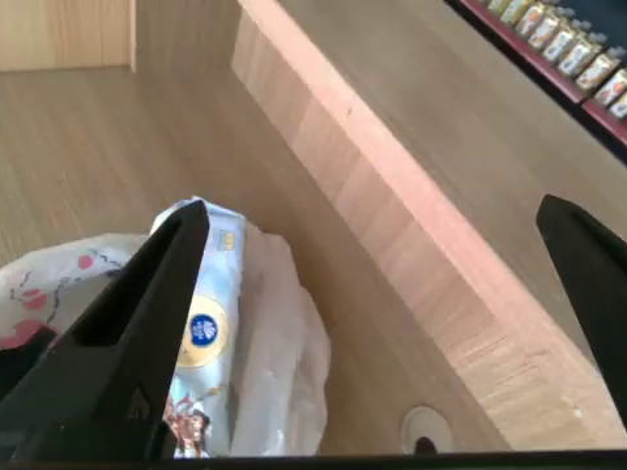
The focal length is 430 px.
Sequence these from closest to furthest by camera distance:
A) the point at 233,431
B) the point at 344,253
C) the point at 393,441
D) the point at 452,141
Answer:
the point at 452,141 < the point at 233,431 < the point at 393,441 < the point at 344,253

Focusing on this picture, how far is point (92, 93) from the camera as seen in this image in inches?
20.82

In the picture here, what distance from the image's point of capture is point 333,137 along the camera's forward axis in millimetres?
521

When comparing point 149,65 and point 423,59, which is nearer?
point 423,59

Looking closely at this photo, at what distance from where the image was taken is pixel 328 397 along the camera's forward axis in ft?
1.33

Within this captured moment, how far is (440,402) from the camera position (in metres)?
0.43

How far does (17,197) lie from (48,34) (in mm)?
222

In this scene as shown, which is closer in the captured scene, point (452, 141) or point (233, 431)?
point (452, 141)

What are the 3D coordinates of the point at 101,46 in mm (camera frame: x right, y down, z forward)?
(-270, -241, 559)

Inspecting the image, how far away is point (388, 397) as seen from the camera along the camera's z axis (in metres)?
0.42

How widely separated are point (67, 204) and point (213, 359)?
0.829 ft

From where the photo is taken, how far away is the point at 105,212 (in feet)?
1.45

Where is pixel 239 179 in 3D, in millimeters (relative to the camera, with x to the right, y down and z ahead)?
(-89, -68, 530)

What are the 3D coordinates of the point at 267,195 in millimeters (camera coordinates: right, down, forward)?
(-56, -49, 531)

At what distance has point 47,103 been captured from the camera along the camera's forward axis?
50.0 centimetres

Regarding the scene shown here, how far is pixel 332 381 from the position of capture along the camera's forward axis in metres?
0.41

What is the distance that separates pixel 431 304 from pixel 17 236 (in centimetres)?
40.8

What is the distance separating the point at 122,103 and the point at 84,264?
25.7cm

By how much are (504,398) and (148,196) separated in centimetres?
42.0

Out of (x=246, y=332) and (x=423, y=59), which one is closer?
(x=423, y=59)

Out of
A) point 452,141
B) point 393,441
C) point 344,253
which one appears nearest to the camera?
point 452,141

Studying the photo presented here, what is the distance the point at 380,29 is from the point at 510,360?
12.51 inches

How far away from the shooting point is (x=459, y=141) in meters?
0.23
